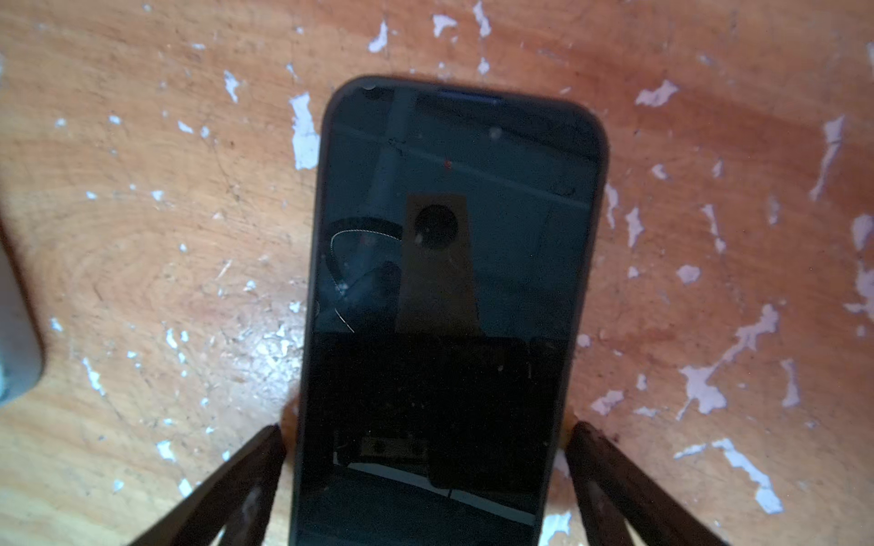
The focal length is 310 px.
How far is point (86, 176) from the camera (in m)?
0.092
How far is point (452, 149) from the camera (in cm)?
8.5
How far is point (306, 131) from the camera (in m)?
0.090
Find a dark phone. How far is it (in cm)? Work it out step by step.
Position in the image: (449, 283)
Edge pixels: (308, 308), (575, 333)
Span in pixels = √((575 - 308)² + (333 - 308)²) = 268 px
Physical span ≈ 7.9 cm
Depth = focal length · physical span / span in pixels = 310 · 7.9 / 268 = 9.1 cm
